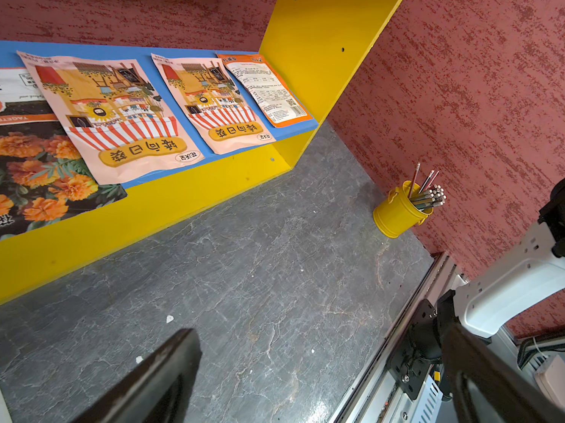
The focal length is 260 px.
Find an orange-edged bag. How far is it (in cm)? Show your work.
Location: (251, 69)
Edge pixels: (239, 54), (294, 123)
Size in pixels = √((294 − 239)² + (123 − 54)²) = 88 px
True size ≈ 16.9 cm
Depth = focal length × true size ÷ size in pixels = 260 × 16.9 ÷ 88 = 49.9 cm
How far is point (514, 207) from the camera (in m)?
0.622
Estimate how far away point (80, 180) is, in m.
0.236
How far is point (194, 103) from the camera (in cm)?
36.5
